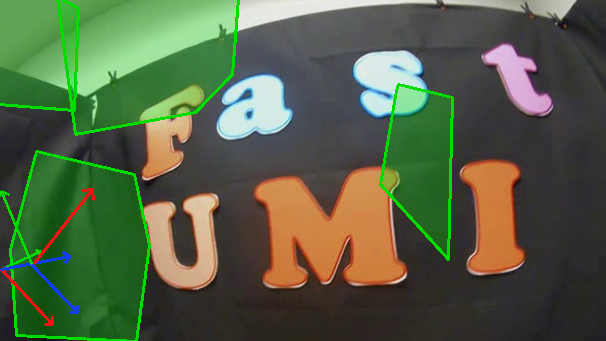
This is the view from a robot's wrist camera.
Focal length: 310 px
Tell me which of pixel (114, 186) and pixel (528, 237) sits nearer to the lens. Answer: Pixel (528, 237)
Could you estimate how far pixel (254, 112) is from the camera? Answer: Roughly 88.9 centimetres
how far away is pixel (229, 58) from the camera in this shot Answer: Roughly 98.1 centimetres
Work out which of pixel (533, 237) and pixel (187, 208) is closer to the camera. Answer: Pixel (533, 237)
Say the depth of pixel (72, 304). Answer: Roughly 76.2 centimetres
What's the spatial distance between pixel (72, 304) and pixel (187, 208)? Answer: Roughly 57.6 centimetres
